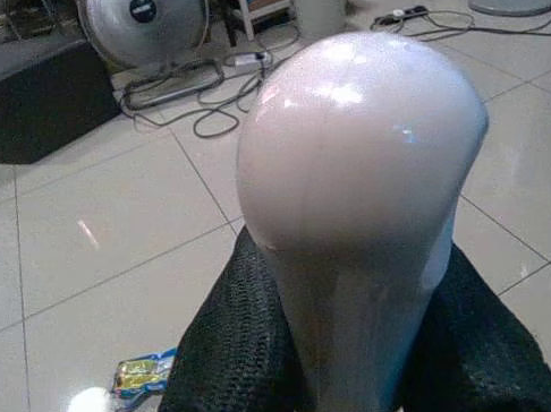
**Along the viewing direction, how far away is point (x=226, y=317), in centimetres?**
roughly 6.2cm

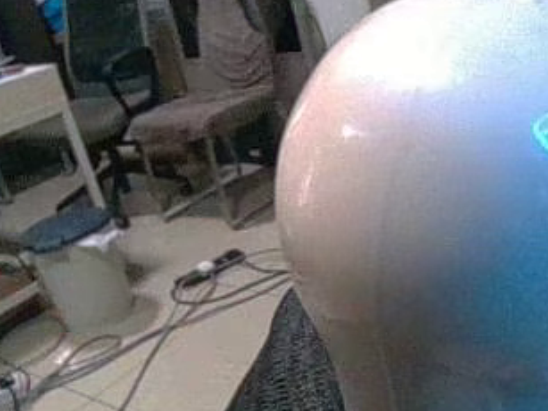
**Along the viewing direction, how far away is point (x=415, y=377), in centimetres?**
roughly 5.5cm

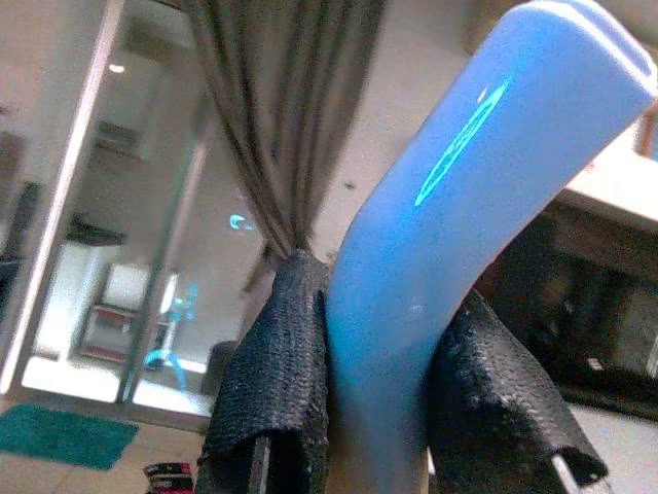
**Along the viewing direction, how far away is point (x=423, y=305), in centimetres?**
roughly 6.4cm

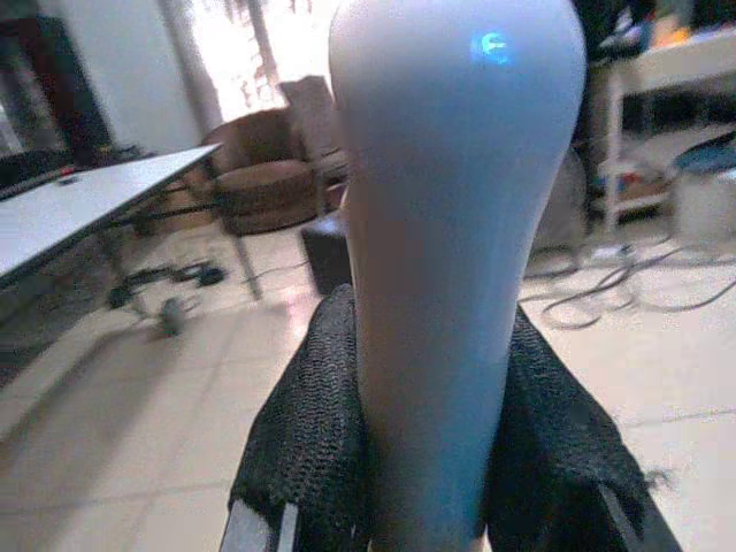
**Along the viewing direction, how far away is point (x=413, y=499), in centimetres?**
roughly 6.4cm

